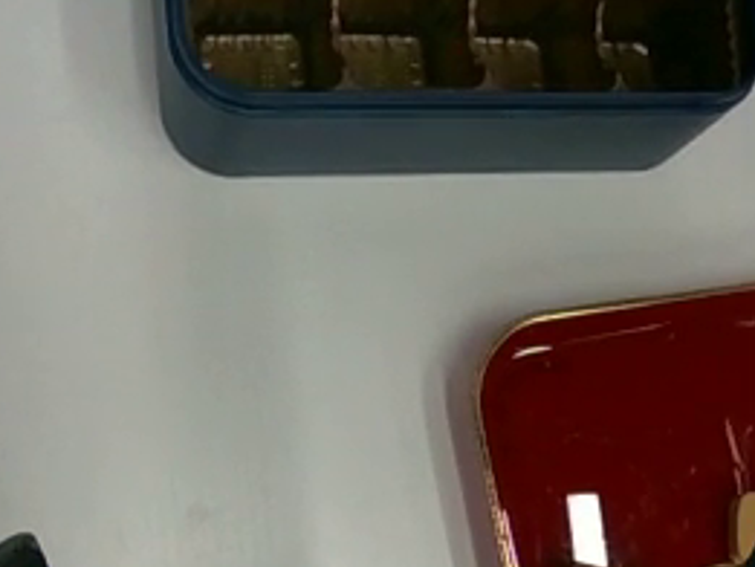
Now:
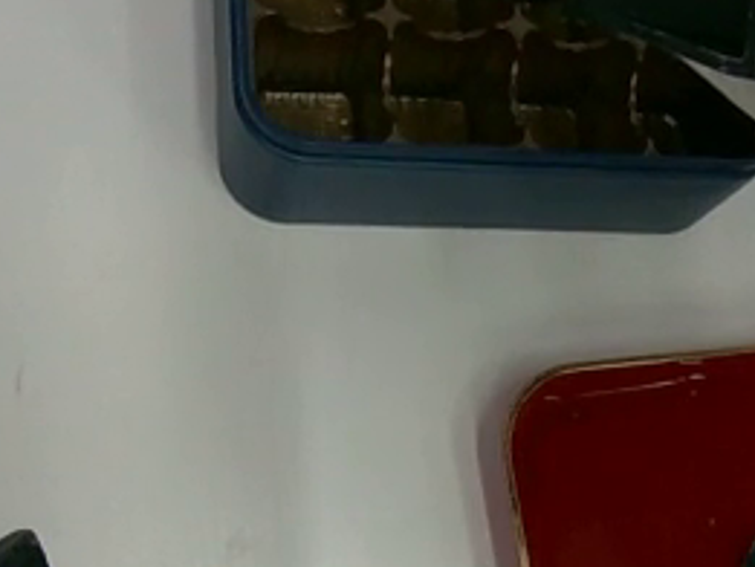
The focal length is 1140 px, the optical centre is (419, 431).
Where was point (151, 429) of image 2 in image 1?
[102, 398]
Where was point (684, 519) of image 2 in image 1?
[663, 469]
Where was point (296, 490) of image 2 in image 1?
[257, 456]
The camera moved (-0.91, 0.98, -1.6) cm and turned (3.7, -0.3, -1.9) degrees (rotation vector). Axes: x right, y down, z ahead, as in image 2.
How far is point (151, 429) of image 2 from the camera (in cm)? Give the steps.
Match in image 1: (102, 398)
Lens distortion: small
With the camera's turn undone = (102, 398) rotated by (-3.7, 0.3, 1.9) degrees = (108, 461)
Parallax in x = 108 - 151 = -43 px
Pixels from centre = 108 - 419 = -311 px
Depth = (focal length * move right - pixels from centre * move ahead) / parallax = (1140 * (-0.91) - (-311) * (-1.6)) / (-43) = (-1037.4 - 497.6) / (-43) = -1535 / (-43) = 35.7 cm
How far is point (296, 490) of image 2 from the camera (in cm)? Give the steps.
Match in image 1: (257, 456)
Lens distortion: small
With the camera's turn undone = (257, 456) rotated by (-3.7, 0.3, 1.9) degrees = (261, 524)
Parallax in x = 261 - 296 = -35 px
Pixels from centre = 261 - 419 = -158 px
Depth = (focal length * move right - pixels from centre * move ahead) / parallax = (1140 * (-0.91) - (-158) * (-1.6)) / (-35) = (-1037.4 - 252.8) / (-35) = -1290.2 / (-35) = 36.9 cm
